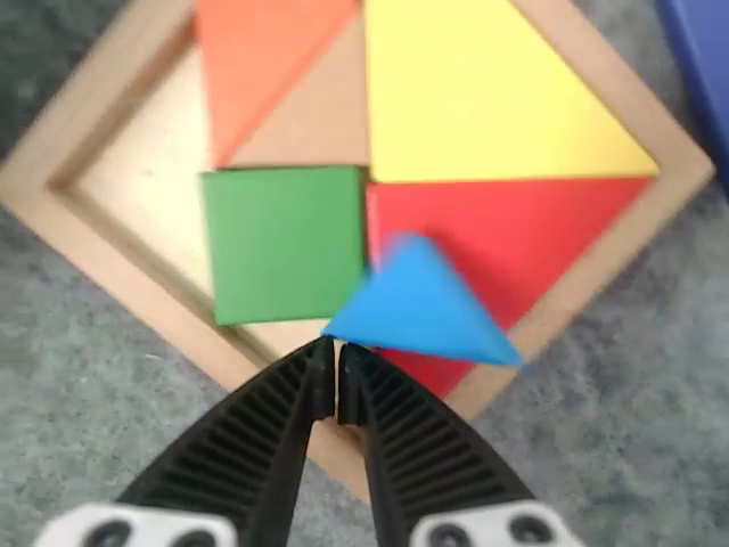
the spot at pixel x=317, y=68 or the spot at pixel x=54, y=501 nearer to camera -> the spot at pixel x=317, y=68
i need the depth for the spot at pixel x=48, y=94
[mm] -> 122 mm
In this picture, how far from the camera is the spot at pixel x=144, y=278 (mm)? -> 122 mm
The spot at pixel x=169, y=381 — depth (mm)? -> 136 mm
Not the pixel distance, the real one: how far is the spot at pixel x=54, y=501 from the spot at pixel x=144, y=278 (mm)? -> 71 mm
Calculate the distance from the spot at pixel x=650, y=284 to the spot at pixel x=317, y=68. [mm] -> 102 mm
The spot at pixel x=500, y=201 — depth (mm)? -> 122 mm
